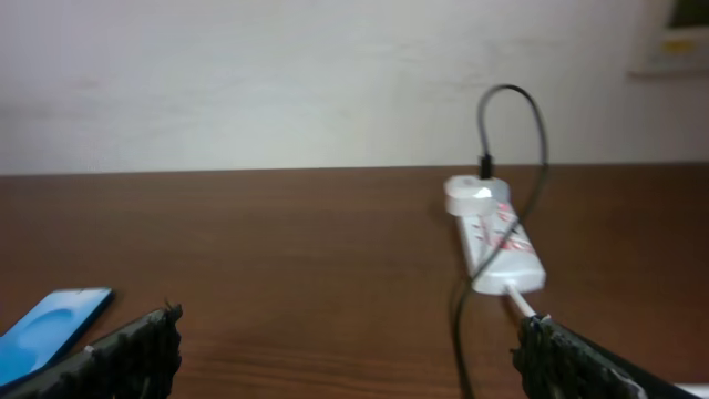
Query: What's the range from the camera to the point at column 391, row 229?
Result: About 45.3 centimeters.
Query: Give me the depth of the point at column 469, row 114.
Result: About 57.2 centimeters.
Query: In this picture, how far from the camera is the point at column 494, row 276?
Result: About 33.6 centimeters.
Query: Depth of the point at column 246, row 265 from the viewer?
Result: About 41.3 centimeters.
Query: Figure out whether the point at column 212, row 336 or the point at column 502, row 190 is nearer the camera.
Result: The point at column 212, row 336.
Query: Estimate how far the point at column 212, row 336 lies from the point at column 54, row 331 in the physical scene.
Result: About 15.1 centimeters.
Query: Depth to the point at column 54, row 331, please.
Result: About 33.2 centimeters.
